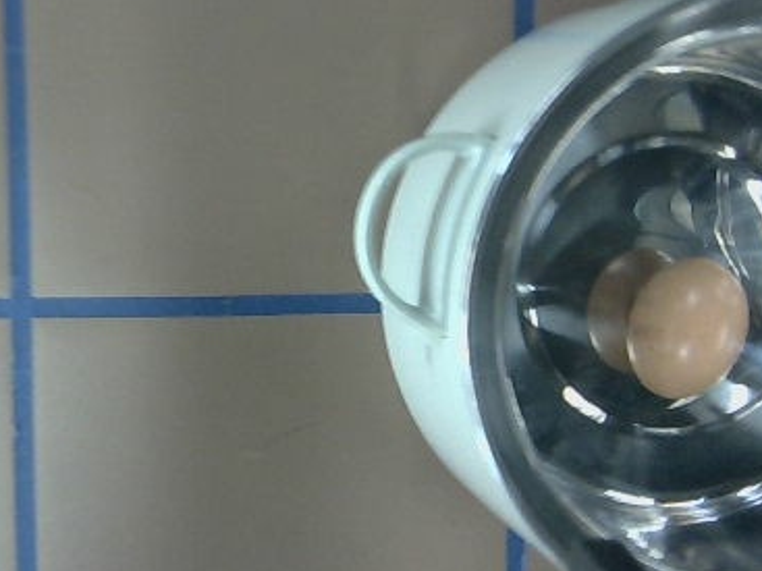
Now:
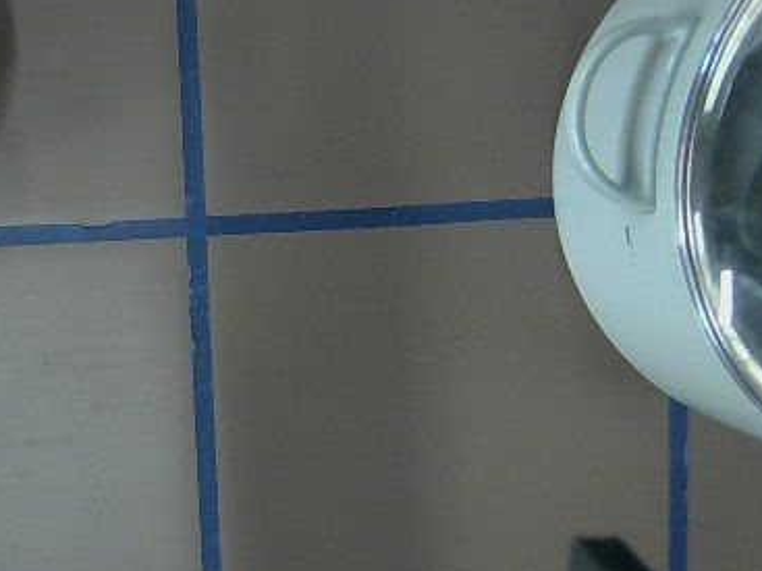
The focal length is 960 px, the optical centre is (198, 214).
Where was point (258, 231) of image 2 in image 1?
[85, 314]
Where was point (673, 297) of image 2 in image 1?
[466, 420]
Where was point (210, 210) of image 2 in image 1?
[36, 292]
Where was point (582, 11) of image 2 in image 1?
[425, 102]
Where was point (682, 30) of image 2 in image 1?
[479, 148]
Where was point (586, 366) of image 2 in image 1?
[420, 465]
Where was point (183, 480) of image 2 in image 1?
[0, 569]
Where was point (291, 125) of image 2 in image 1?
[122, 207]
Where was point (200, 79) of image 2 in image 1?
[28, 156]
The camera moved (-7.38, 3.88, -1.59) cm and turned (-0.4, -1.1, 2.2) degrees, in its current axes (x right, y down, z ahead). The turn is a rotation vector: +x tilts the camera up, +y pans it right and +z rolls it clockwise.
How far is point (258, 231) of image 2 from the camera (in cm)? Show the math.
Same point in image 1: (85, 314)
Lens distortion: small
Corrected for the turn = (85, 314) rotated by (0.4, 1.1, -2.2) degrees = (107, 311)
Parallax in x = 107 - 258 = -151 px
Pixels from centre = 107 - 198 = -91 px
Depth = (focal length × move right - pixels from centre × move ahead) / parallax = (960 × (-7.38) - (-91) × (-1.59)) / (-151) = (-7084.8 - 144.69) / (-151) = -7229.49 / (-151) = 47.9 cm
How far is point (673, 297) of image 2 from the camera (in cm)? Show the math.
Same point in image 1: (466, 420)
Lens distortion: small
Corrected for the turn = (466, 420) rotated by (0.4, 1.1, -2.2) degrees = (493, 403)
Parallax in x = 493 - 673 = -180 px
Pixels from centre = 493 - 198 = 295 px
Depth = (focal length × move right - pixels from centre × move ahead) / parallax = (960 × (-7.38) - 295 × (-1.59)) / (-180) = (-7084.8 - (-469.05)) / (-180) = -6615.75 / (-180) = 36.8 cm
